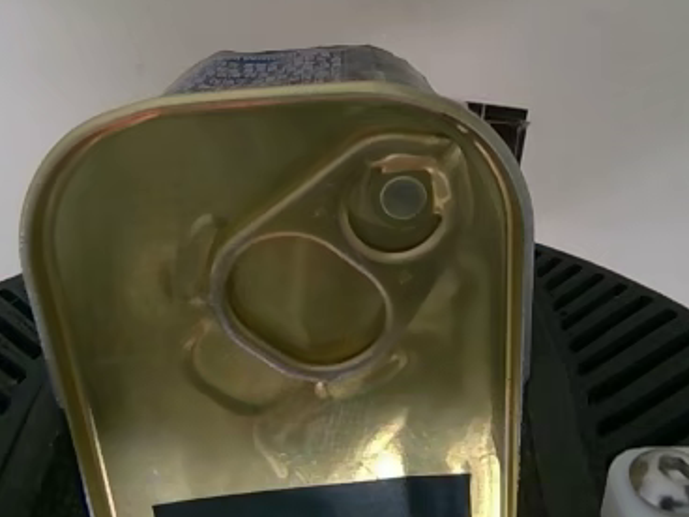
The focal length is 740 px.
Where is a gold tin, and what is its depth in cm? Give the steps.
Position in the image: (307, 418)
Edges: (47, 355), (521, 355)
Apparent size = 521 - 47 = 474 px
Physical size ≈ 5.3 cm
Depth = focal length · physical size / apparent size = 740 · 5.3 / 474 = 8.3 cm
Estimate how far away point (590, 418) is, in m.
0.077
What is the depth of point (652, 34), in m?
0.189
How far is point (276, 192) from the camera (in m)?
0.079
